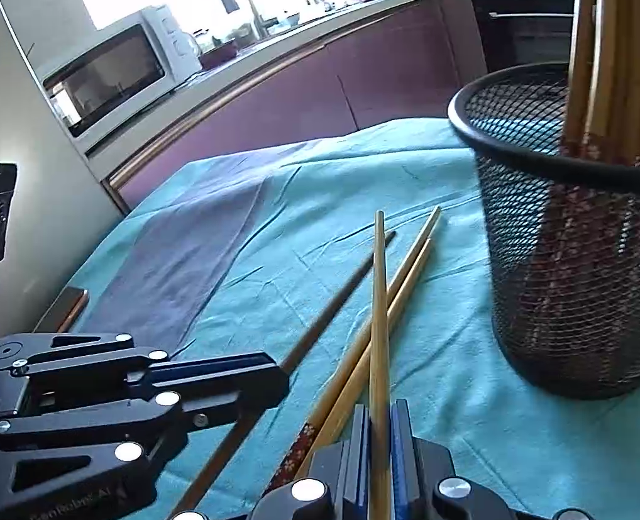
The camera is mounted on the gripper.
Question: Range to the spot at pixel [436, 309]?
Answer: 6.6 in

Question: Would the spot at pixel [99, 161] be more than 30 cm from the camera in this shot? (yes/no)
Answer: yes

